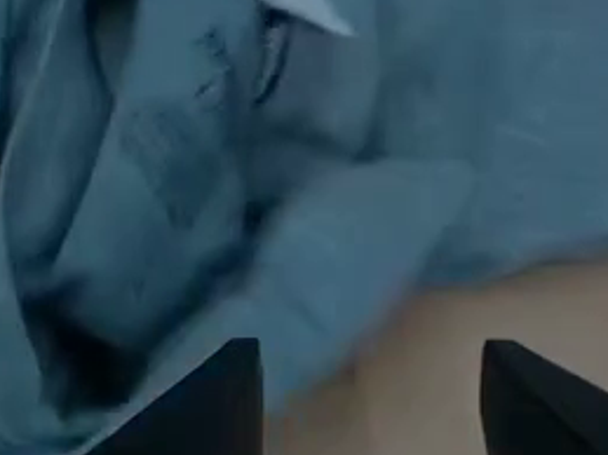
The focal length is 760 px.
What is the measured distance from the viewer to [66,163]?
0.625 feet

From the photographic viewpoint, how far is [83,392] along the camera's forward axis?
19.4 centimetres

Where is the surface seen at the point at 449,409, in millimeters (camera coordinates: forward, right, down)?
(239, 46, 57)

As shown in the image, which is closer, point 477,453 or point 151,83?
point 151,83

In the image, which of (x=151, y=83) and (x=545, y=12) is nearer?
(x=151, y=83)

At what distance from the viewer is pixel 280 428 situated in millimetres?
235

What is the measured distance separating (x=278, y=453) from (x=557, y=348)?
0.321 ft

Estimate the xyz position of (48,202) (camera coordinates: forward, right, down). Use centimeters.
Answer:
(18.8, -6.3, -0.6)

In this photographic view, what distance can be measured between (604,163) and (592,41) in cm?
4.7

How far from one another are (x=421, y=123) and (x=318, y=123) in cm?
4.6

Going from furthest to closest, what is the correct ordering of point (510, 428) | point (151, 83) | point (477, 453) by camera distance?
point (477, 453) → point (151, 83) → point (510, 428)

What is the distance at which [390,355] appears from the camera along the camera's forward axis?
0.813 feet

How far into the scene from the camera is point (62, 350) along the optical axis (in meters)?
0.193

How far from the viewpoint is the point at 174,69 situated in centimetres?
18.9

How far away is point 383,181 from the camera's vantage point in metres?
0.202

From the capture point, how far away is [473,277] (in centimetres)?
25.9

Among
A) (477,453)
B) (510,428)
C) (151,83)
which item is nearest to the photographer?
(510,428)

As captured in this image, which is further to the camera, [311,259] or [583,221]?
[583,221]

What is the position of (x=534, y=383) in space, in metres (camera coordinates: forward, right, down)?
(0.089, 0.027, 0.018)

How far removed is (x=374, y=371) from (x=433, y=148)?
0.257ft

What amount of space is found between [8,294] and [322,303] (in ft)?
0.248

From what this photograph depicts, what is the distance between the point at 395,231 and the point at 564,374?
106 mm

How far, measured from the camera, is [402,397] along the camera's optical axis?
24.1cm
